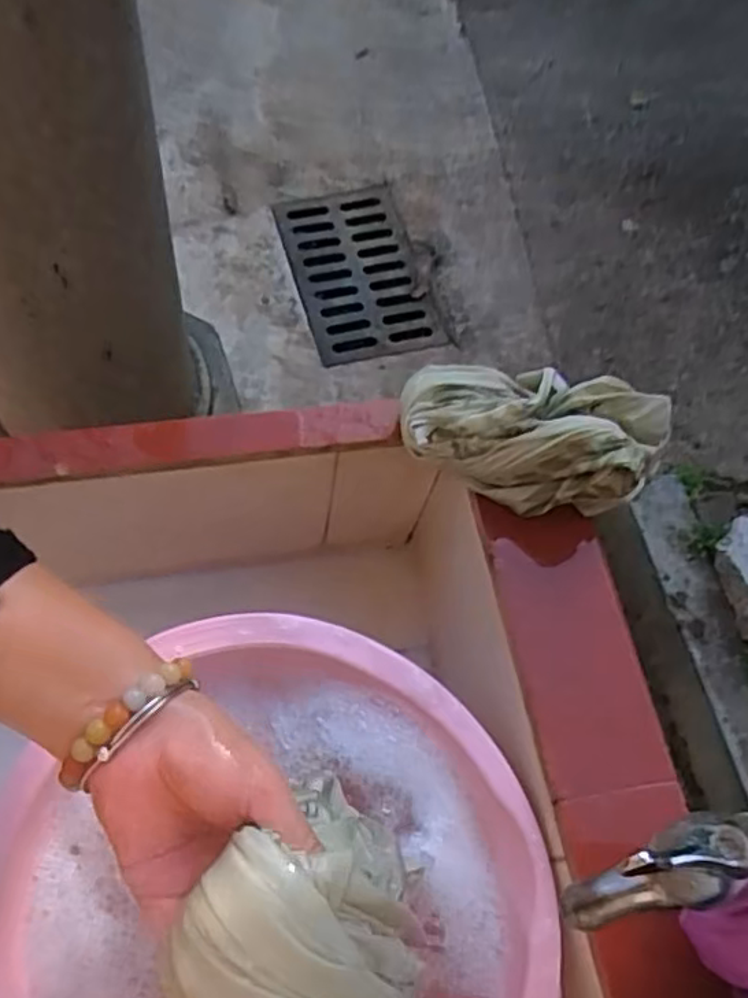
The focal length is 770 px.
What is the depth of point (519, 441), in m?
0.49
